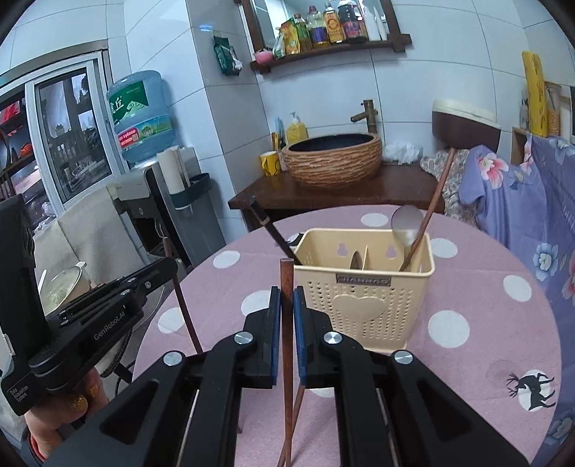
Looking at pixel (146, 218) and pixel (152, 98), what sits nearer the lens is pixel (152, 98).
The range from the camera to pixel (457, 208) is 543 mm.
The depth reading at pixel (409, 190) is 648 mm.
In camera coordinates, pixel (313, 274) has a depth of 221 mm.
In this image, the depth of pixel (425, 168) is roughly 766 mm.
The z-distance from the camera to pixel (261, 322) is 90 mm.
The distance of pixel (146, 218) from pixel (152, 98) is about 541 mm.
